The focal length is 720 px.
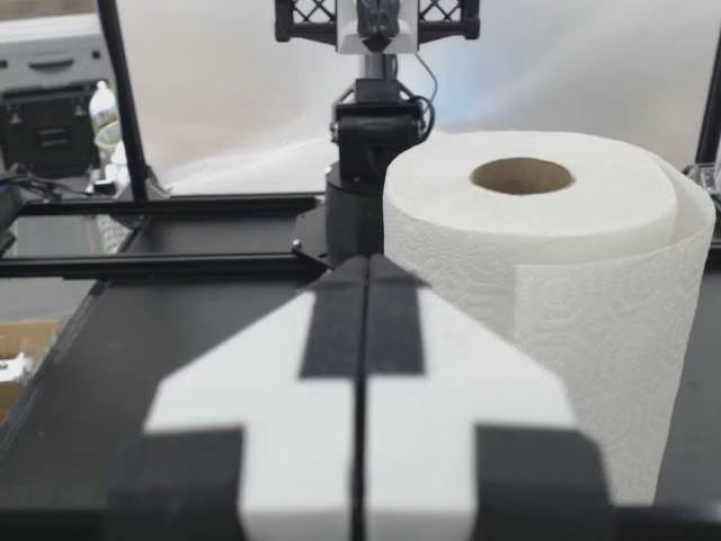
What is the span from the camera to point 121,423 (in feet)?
1.93

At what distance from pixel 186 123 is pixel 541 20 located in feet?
1.67

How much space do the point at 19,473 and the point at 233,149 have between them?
61.2cm

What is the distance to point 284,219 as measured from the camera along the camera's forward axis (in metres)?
0.96

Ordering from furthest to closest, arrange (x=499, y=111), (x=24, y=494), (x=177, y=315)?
(x=499, y=111)
(x=177, y=315)
(x=24, y=494)

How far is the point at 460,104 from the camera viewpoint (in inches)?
39.80

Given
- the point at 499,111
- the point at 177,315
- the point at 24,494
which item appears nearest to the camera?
the point at 24,494

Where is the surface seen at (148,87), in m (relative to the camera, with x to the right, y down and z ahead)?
(-0.287, -0.267, 0.987)

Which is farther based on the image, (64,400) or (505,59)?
(505,59)

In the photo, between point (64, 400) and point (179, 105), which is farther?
point (179, 105)

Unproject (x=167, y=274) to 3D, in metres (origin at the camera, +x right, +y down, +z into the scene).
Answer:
(-0.217, -0.008, 0.822)

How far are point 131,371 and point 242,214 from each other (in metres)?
0.37

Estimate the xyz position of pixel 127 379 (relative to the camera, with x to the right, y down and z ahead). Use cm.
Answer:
(-20.5, 8.8, 64.2)

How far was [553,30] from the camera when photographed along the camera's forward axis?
96.6 cm

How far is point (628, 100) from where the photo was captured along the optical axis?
3.332 feet

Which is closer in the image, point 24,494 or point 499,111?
point 24,494

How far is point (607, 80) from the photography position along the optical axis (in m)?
1.00

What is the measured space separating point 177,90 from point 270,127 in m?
0.14

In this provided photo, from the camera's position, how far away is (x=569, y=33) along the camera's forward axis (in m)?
0.97

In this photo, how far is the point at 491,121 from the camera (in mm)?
1024

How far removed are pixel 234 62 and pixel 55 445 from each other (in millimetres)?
600

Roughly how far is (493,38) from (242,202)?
407mm

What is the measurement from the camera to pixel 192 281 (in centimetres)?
80.3
